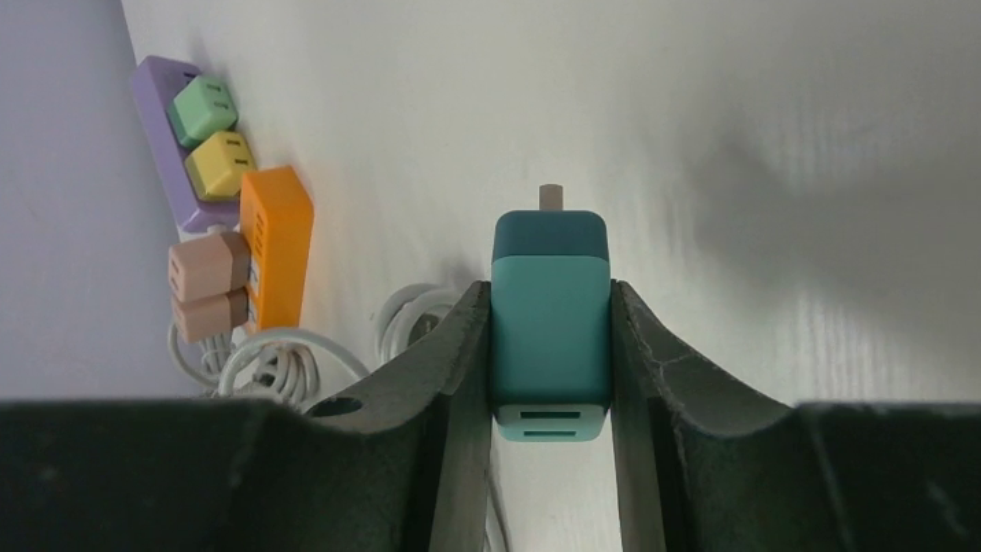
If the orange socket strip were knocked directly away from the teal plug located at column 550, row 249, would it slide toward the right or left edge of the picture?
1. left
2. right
1
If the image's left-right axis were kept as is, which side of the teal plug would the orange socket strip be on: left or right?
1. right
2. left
2
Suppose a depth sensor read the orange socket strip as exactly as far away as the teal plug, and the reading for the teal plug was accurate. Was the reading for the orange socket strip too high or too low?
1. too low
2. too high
1
